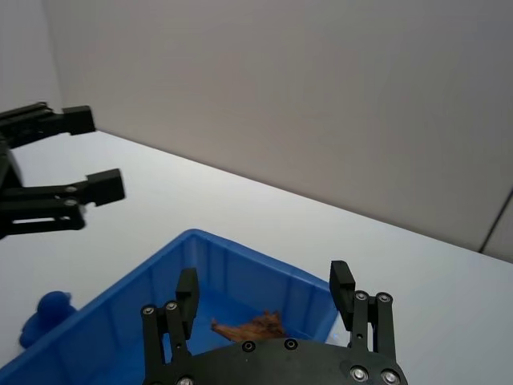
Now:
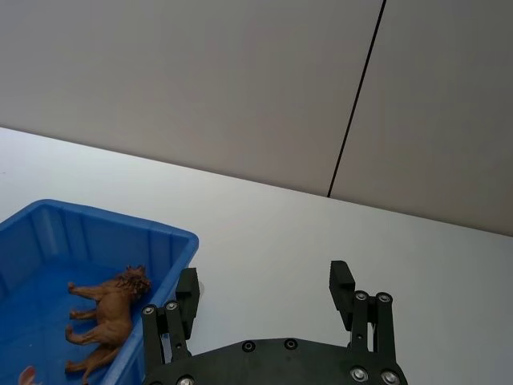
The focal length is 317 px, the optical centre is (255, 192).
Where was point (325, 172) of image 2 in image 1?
[480, 223]
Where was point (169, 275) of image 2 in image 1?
[316, 337]
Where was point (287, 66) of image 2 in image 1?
[446, 102]
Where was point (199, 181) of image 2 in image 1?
[328, 218]
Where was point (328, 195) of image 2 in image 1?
[480, 250]
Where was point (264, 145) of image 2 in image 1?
[405, 186]
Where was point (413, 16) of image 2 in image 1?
out of view
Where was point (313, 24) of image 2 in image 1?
[488, 54]
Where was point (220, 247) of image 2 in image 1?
hidden
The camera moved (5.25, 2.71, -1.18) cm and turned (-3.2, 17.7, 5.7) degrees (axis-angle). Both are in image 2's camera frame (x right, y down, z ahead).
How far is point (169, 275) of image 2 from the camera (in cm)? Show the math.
Match in image 1: (316, 337)
Lens distortion: small
Corrected for the turn = (316, 337) rotated by (3.2, -17.7, -5.7) degrees = (230, 312)
Parallax in x = 230 - 169 = 61 px
Pixels from centre = 230 - 255 = -25 px
Depth = (focal length × move right - pixels from centre × move ahead) / parallax = (317 × 5.25 - (-25) × (-1.18)) / 61 = (1664.25 - 29.5) / 61 = 1634.75 / 61 = 26.8 cm
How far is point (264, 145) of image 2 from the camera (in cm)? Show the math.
Match in image 1: (405, 186)
Lens distortion: small
Corrected for the turn = (405, 186) rotated by (3.2, -17.7, -5.7) degrees = (296, 160)
Parallax in x = 296 - 264 = 32 px
Pixels from centre = 296 - 255 = 41 px
Depth = (focal length × move right - pixels from centre × move ahead) / parallax = (317 × 5.25 - 41 × (-1.18)) / 32 = (1664.25 - (-48.38)) / 32 = 1712.63 / 32 = 53.5 cm
